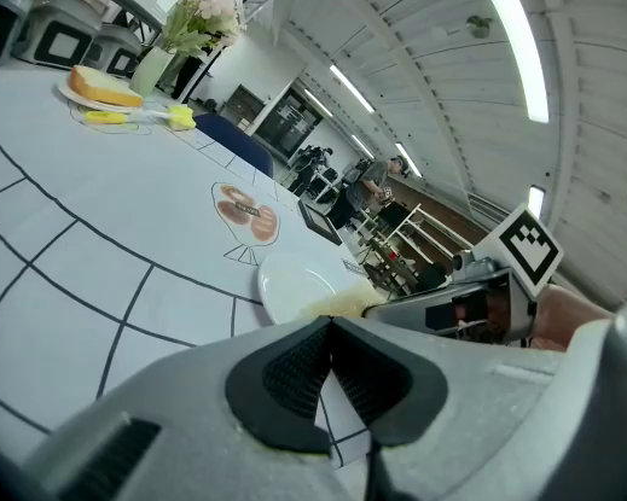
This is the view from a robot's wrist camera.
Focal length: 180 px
Please tell me the depth of point 429,244 as seen from the camera. Report lengths in feet. Answer: 12.3 feet.
Guess how far point 443,97 is from the lens. Report lengths in feet. Answer: 5.5 feet, roughly.
Guess how far point 254,217 is from the lens. Report lengths in feet. Answer: 0.9 feet.
Estimate the distance between the camera and point 233,203. Report lengths in feet. Answer: The depth is 0.9 feet.
What's the depth to point 263,88? Report lengths in feet. Answer: That's 10.9 feet.
Find the depth of point 197,147. Report lengths in feet. Answer: 1.0 feet from the camera.
Guess how far point 475,105 is from the lens. Report lengths in feet. Answer: Close to 4.5 feet.
How far is point 263,88 located from point 233,203? Report lengths in feet. Answer: My estimate is 16.2 feet.
